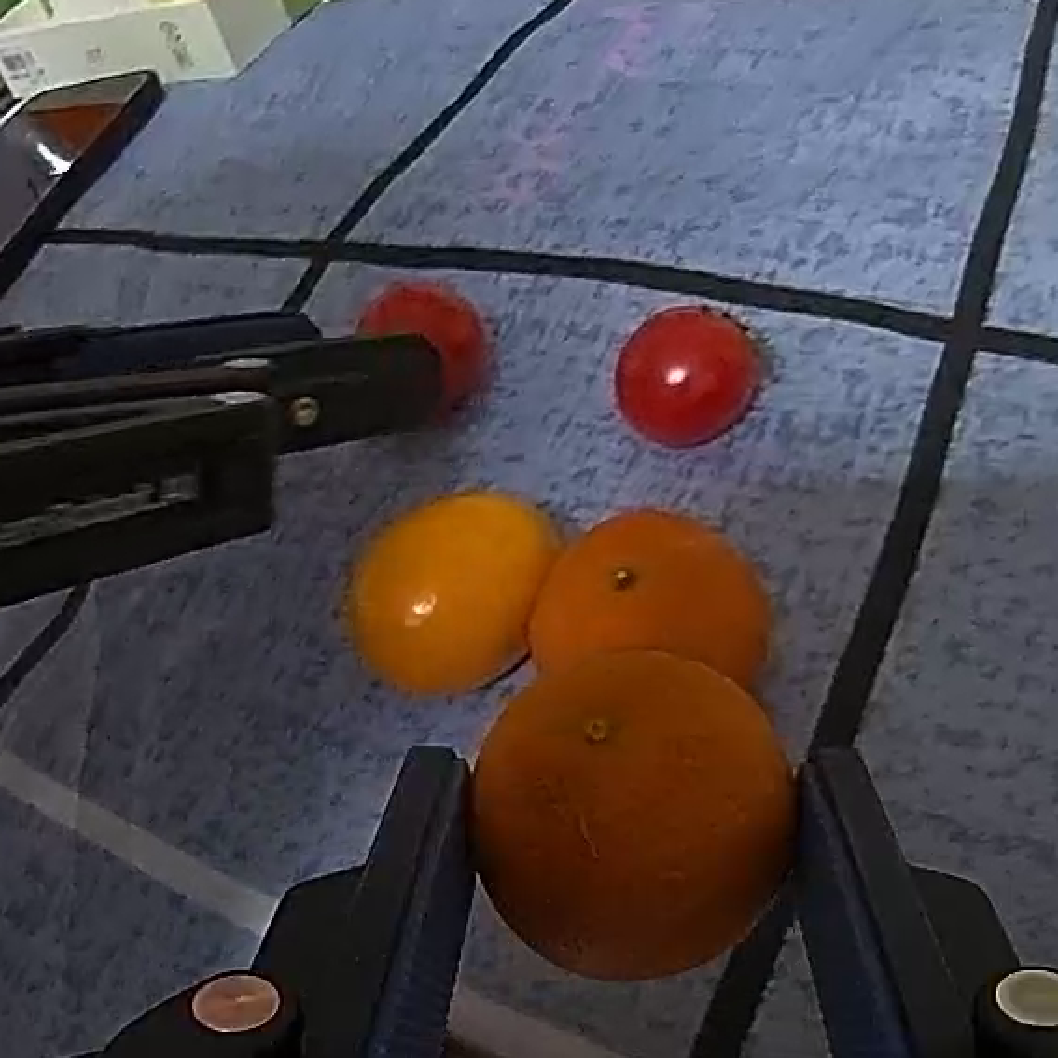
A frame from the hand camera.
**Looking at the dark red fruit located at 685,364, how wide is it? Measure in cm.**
About 2.7 centimetres across.

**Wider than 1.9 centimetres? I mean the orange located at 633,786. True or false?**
True.

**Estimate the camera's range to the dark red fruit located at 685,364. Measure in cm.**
The camera is 21.2 centimetres from the dark red fruit located at 685,364.

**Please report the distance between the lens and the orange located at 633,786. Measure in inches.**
The camera is 4.2 inches from the orange located at 633,786.

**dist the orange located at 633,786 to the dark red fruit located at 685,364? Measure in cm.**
I'd say 11.8 centimetres.

